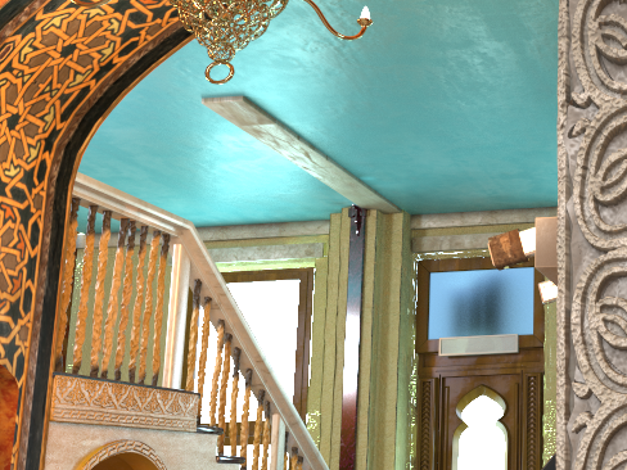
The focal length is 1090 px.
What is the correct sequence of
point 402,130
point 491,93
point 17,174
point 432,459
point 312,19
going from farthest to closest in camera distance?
1. point 432,459
2. point 402,130
3. point 491,93
4. point 312,19
5. point 17,174

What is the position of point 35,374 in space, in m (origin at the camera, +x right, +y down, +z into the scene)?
(-1.34, 0.73, 6.52)

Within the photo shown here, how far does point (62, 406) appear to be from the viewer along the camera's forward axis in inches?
263

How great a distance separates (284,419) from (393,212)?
4.14 m

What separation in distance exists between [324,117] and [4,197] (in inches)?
156

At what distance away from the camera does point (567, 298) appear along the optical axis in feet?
3.87

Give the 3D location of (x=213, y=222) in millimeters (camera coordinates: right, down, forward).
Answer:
(-1072, -141, 13935)

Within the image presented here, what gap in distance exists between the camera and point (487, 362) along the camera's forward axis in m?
12.7

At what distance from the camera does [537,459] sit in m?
12.2

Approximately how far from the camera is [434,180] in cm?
1170

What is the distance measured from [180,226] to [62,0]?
85.8 inches

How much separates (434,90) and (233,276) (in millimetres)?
5574

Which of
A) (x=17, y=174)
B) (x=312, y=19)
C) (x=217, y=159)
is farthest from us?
(x=217, y=159)

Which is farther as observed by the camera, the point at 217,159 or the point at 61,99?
the point at 217,159

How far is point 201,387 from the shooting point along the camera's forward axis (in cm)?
826

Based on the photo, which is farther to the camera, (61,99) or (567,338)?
(61,99)

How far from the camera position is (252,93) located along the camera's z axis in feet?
31.0

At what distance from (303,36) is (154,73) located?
144 centimetres

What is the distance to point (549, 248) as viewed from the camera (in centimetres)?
544

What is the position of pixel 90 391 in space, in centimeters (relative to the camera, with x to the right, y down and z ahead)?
(-115, 88, 692)

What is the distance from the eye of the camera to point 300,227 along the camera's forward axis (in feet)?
44.9

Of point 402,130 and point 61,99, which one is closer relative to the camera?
point 61,99

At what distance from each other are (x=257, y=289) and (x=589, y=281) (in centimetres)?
1282
